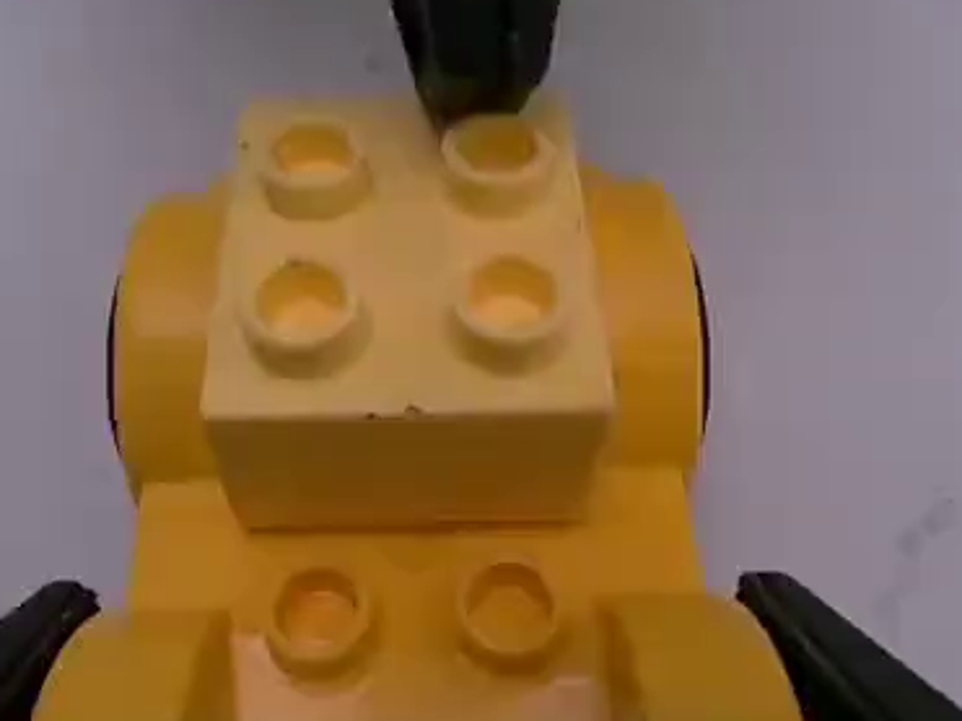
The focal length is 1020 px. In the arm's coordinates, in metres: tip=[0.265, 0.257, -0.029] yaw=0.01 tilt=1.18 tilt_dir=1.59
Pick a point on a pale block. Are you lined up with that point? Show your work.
Pale block: at (408, 387)
Spot straight below the gripper: (425, 638)
Error right in the picture ~ -0.001 m
Error up in the picture ~ 0.009 m
Picture right, in the arm's axes = (cos(yaw), sin(yaw)) = (cos(0.01), sin(0.01)) = (1.000, 0.010)
Picture up, in the arm's axes = (-sin(yaw), cos(yaw)) = (-0.010, 1.000)
Move = error right * picture right + error up * picture up = -0.001 * (1.000, 0.010) + 0.009 * (-0.010, 1.000) = (-0.001, 0.009) m
Goal = tip + move = (0.265, 0.257) + (-0.001, 0.009) = (0.264, 0.266) m
Distance to move = sqrt((-0.001)**2 + 0.009**2) = 0.009 m
Lined up (within 0.02 m)? 0.009 < 0.02, so yes
